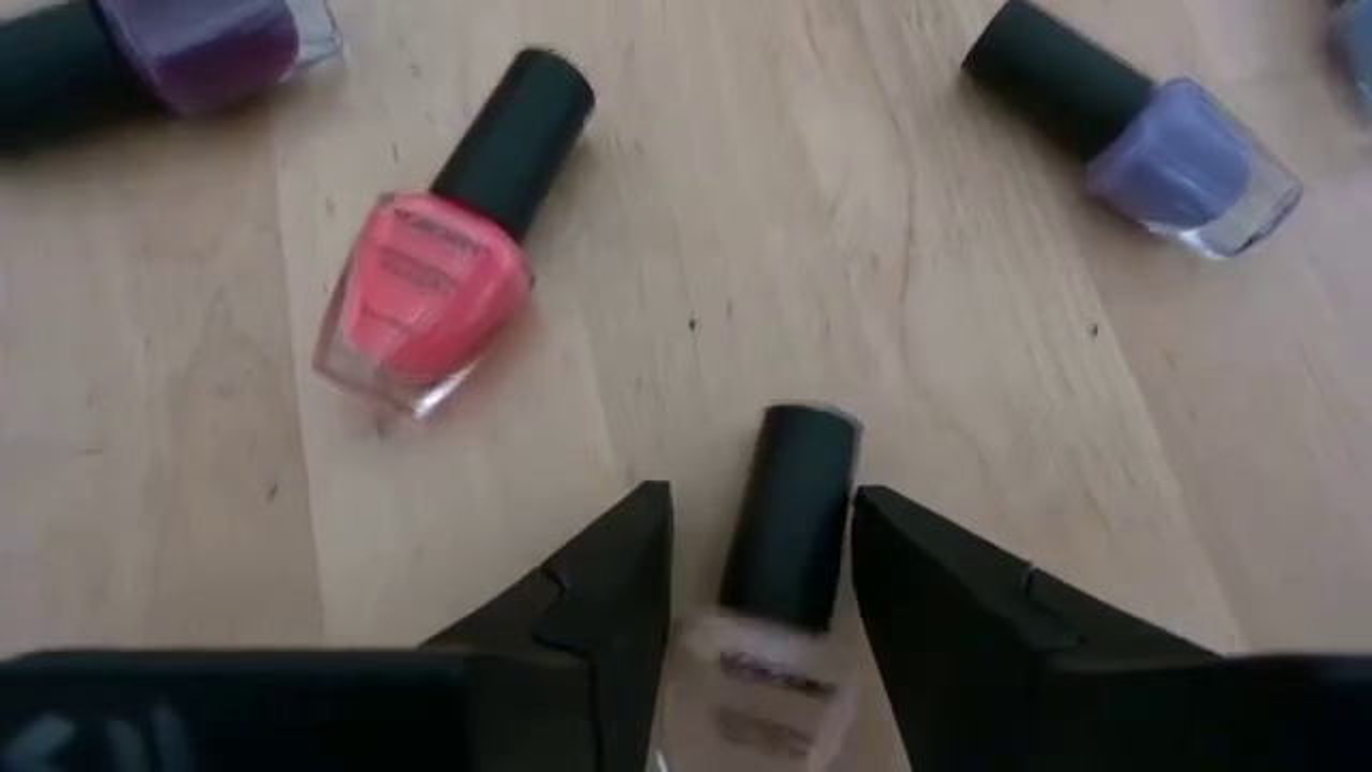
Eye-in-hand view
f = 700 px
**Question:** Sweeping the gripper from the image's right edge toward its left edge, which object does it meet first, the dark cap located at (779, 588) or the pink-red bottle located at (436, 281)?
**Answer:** the dark cap

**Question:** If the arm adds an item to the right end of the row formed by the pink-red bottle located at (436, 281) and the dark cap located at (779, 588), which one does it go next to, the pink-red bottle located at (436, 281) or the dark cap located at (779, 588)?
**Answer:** the dark cap

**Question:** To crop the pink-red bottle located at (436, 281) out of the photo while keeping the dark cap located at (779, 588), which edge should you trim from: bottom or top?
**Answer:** top

